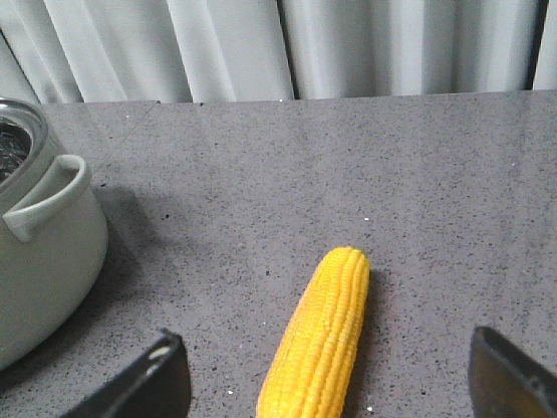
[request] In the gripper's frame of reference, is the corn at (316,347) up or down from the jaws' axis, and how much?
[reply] Go 10.4 centimeters down.
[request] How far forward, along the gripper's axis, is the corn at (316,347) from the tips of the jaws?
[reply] It's 16.2 centimeters.
